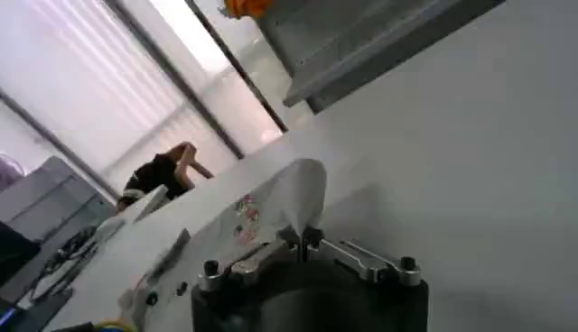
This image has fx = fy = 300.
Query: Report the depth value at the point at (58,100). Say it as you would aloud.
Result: Two hundred five centimetres.
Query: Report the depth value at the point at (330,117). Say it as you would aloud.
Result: Forty-nine centimetres.
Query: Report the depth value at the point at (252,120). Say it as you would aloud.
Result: One hundred eighty-five centimetres.
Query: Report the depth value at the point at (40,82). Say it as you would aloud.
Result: One hundred ninety-nine centimetres.
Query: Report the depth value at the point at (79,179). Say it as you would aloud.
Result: Two hundred thirty centimetres.
